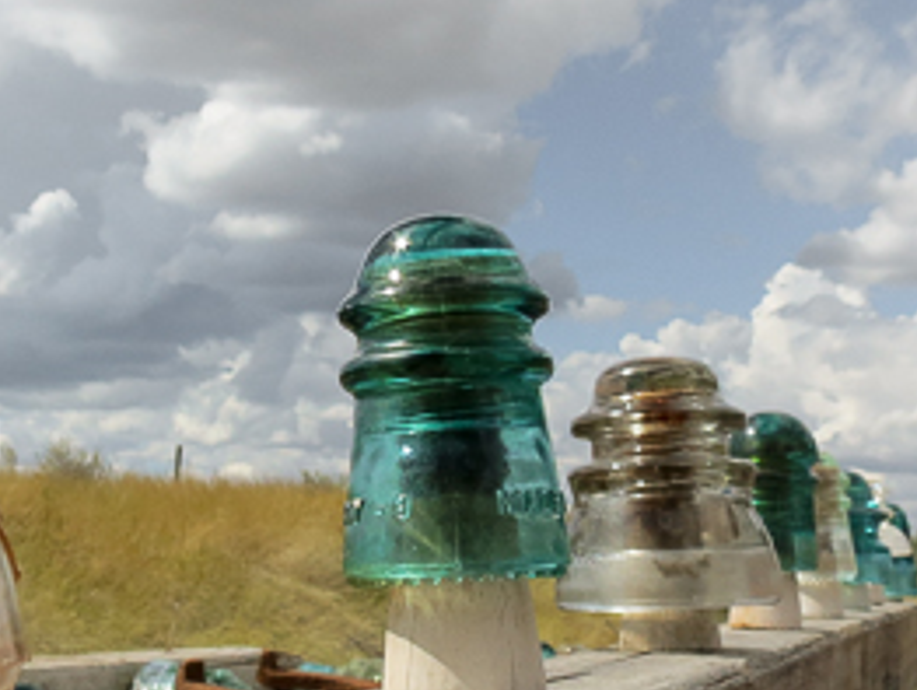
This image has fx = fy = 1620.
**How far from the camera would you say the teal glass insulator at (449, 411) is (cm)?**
45.3

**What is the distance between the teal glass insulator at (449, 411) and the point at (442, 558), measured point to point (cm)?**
4.1

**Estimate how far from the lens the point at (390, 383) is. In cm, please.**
46.4

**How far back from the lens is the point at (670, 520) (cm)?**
65.7

